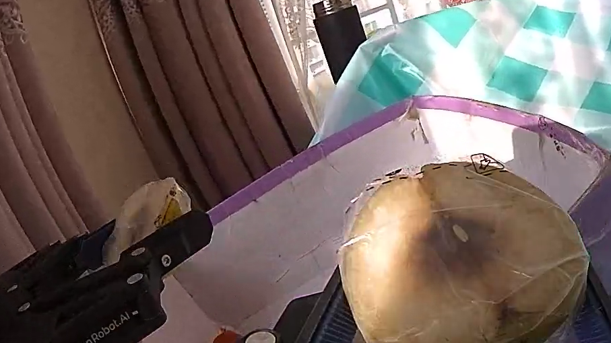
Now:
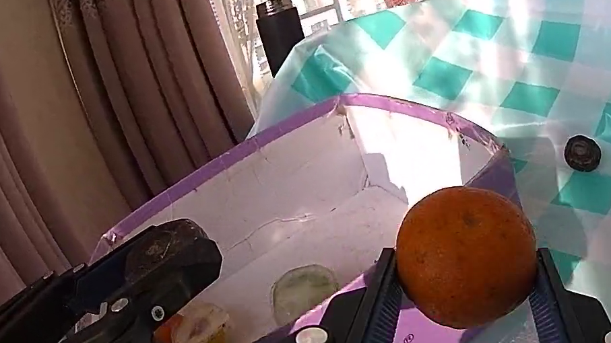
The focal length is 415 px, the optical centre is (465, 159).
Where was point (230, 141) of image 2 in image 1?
[289, 149]
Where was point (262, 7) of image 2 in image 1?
[319, 6]
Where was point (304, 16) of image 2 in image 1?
[360, 16]
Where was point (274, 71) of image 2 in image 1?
[336, 73]
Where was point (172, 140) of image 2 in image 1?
[225, 144]
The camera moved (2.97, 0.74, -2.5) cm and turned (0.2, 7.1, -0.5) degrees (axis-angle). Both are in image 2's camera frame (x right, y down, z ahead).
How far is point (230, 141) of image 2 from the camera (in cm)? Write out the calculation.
Match in image 1: (289, 149)
Lens distortion: too large to triangulate
Estimated depth ~ 80.9 cm
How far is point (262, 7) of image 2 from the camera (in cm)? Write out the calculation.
Match in image 1: (319, 6)
Lens distortion: too large to triangulate
Estimated depth ~ 50.9 cm
